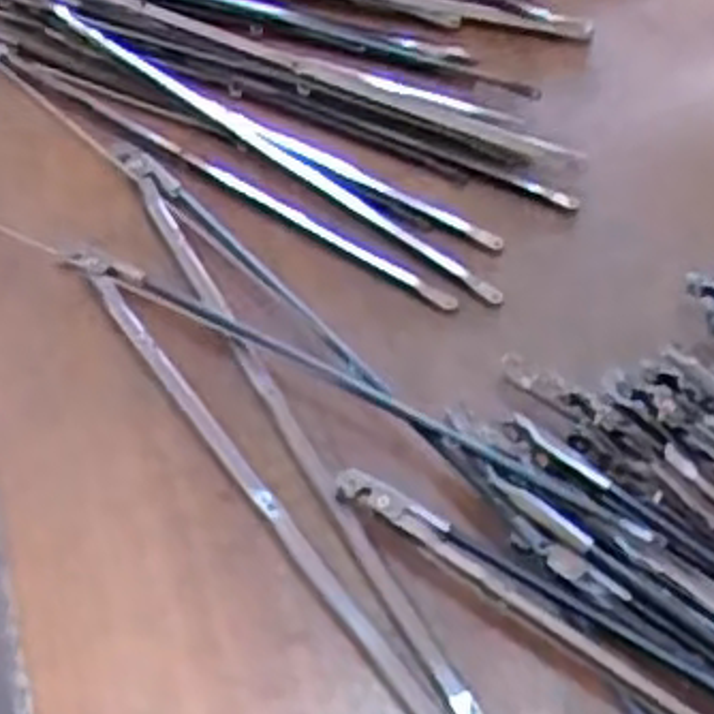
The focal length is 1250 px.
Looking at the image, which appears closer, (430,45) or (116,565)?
(116,565)

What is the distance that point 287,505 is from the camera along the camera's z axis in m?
0.29

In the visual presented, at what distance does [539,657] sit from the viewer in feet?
0.90

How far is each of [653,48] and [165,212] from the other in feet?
0.55

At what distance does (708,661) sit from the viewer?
0.27m

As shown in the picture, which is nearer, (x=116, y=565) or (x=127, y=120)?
(x=116, y=565)

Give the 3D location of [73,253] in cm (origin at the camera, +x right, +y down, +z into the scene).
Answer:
(-7.7, -2.8, 33.4)

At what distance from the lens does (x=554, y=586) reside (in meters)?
0.28

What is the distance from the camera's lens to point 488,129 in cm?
36.8

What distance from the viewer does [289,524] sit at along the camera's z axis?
0.947 ft

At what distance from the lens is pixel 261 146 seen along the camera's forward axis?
0.36 m

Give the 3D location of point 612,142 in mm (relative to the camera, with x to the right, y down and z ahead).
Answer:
(75, -64, 369)

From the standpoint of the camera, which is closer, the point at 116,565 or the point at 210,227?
the point at 116,565

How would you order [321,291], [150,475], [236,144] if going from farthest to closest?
[236,144], [321,291], [150,475]

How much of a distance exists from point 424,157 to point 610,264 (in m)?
0.06

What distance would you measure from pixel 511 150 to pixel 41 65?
149 millimetres

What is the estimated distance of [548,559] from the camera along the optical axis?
0.914 feet

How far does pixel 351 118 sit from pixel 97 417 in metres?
0.12

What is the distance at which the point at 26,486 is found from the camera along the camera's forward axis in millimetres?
296

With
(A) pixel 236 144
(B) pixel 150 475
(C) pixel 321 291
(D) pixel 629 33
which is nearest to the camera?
(B) pixel 150 475

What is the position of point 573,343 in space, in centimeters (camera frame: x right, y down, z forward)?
(5.6, -0.4, 32.9)

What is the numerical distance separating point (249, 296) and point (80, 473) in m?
0.07

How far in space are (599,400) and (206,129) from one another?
14.6cm
